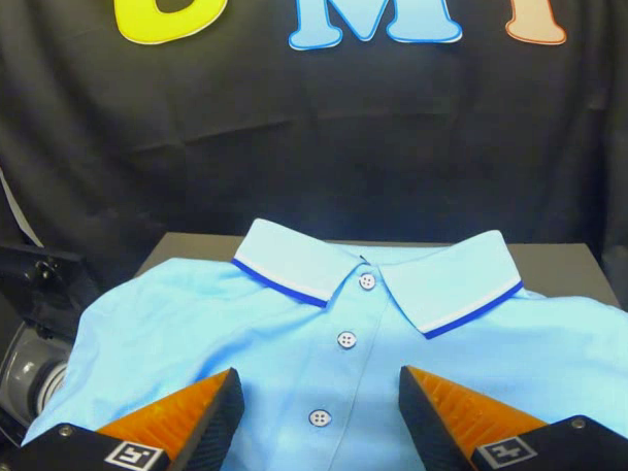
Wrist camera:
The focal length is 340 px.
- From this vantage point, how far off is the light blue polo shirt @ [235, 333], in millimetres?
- That's 178mm.
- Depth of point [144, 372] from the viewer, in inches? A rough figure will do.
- Approximately 6in.
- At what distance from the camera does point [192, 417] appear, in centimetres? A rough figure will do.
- 10cm or so.
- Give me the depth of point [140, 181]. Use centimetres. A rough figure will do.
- Looks like 75cm.
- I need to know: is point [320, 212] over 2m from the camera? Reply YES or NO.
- NO
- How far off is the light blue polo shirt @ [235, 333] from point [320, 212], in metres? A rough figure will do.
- Best guess: 0.65m.
